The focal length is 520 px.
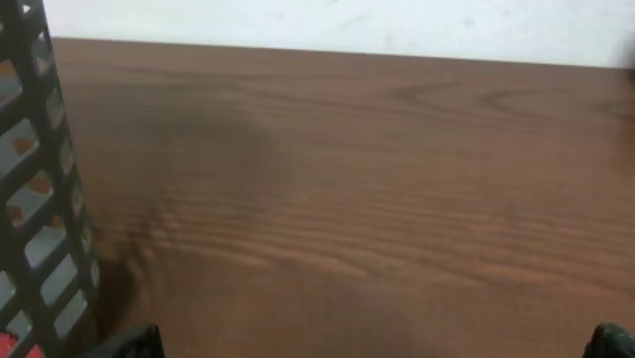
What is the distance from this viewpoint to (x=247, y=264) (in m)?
0.340

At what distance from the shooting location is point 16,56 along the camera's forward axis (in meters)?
0.194

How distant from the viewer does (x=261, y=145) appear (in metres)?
0.452

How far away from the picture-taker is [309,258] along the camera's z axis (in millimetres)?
340

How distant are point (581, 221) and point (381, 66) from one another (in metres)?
0.295

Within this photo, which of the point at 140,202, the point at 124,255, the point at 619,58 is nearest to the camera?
the point at 124,255

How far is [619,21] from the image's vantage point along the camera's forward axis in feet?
1.706

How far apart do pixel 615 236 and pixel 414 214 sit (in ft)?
0.455

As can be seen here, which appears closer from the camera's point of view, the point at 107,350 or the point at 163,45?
the point at 107,350

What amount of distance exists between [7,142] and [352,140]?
0.932 feet

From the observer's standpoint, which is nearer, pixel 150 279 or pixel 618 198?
pixel 150 279

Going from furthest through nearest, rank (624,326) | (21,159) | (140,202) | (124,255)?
(140,202)
(124,255)
(624,326)
(21,159)

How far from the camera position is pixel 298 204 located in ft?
1.267

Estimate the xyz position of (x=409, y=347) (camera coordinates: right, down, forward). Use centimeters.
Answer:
(5.1, 9.2, 28.0)

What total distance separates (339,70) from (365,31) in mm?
62

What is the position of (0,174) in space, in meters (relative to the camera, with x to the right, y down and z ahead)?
(-0.119, -0.002, 0.207)

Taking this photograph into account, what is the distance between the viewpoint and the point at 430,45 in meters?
0.581

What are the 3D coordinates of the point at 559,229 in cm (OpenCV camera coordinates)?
(16.9, 3.6, 34.6)

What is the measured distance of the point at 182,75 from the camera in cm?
57.4

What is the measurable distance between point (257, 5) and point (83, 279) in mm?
420

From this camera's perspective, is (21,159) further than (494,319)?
No

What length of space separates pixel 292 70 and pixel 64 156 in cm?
36.7

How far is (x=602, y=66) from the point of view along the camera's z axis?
0.550 m
